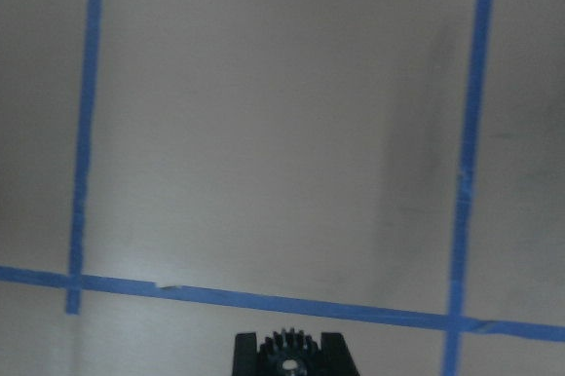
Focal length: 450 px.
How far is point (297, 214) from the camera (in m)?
0.28
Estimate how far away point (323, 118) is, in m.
0.27
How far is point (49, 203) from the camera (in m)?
0.29
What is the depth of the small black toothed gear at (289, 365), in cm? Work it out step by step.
Actual size ≈ 1.9 cm
Endpoints: (258, 365), (321, 365)
Apparent size = 321 − 258 = 63 px
Distance from the camera = focal length × actual size / apparent size = 450 × 1.9 / 63 = 13.6 cm
